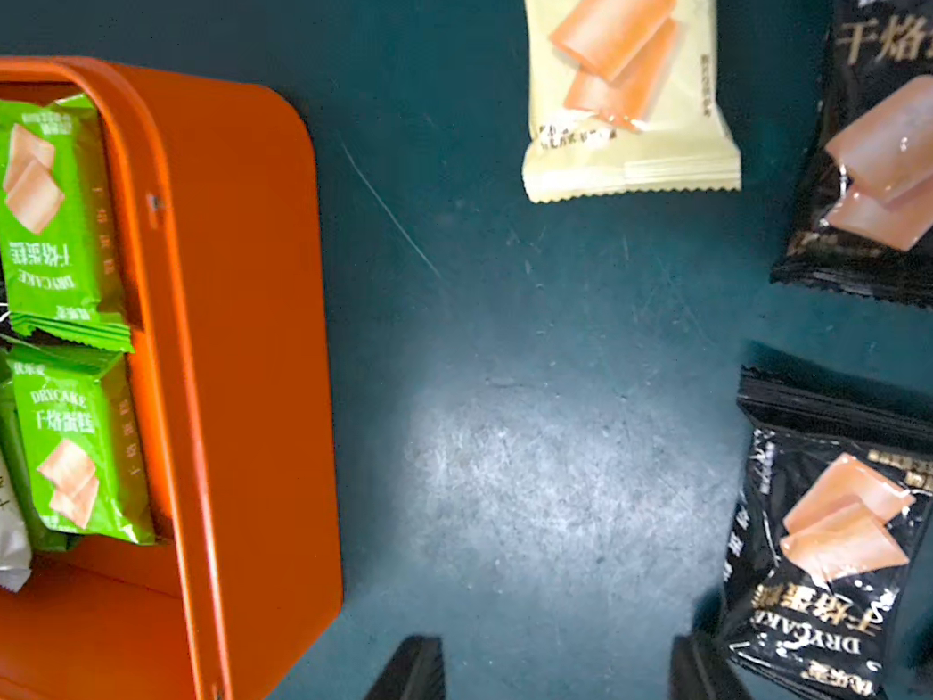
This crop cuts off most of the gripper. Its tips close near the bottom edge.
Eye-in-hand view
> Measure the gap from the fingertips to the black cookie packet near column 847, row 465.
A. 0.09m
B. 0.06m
A
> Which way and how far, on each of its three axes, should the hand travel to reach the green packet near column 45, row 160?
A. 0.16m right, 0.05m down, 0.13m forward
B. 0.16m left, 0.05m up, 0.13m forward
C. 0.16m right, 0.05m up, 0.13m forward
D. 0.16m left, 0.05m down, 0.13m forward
B
